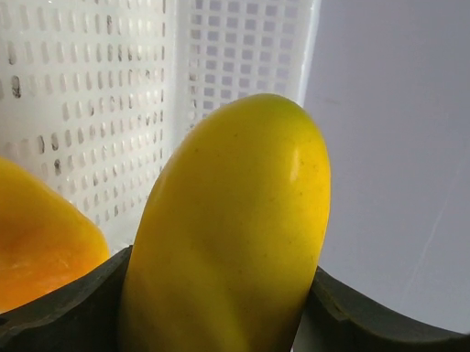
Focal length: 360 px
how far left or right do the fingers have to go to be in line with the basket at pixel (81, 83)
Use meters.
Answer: Left 0.079 meters
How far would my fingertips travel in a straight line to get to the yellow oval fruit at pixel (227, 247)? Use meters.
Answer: 0.061 meters
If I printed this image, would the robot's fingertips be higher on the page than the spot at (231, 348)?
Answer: Yes
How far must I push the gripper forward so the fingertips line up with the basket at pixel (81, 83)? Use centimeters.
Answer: 11.1 centimeters
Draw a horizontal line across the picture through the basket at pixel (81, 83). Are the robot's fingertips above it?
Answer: No
